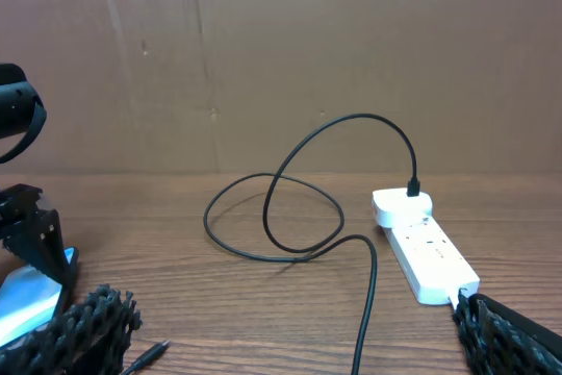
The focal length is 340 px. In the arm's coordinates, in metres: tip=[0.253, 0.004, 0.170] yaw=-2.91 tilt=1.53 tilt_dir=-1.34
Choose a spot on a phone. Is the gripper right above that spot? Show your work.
Phone: pixel (31, 297)
Where the gripper would land: below the image
Offset right in the image ≈ -0.272 m
Offset up in the image ≈ 0.176 m
Image right, in the arm's axes = (cos(yaw), sin(yaw)) = (cos(-2.91), sin(-2.91)) = (-0.973, -0.230)
Image up, in the arm's axes = (-sin(yaw), cos(yaw)) = (0.230, -0.973)
Move = offset right × image right + offset up × image up = -0.272 × (-0.973, -0.230) + 0.176 × (0.230, -0.973) = (0.305, -0.109) m
Target = tip + move = (0.253, 0.004) + (0.305, -0.109) = (0.558, -0.105) m
Distance to move = √(0.305² + (-0.109)²) = 0.324 m
Lined up (within 0.02 m)? 0.324 ≥ 0.02, so no
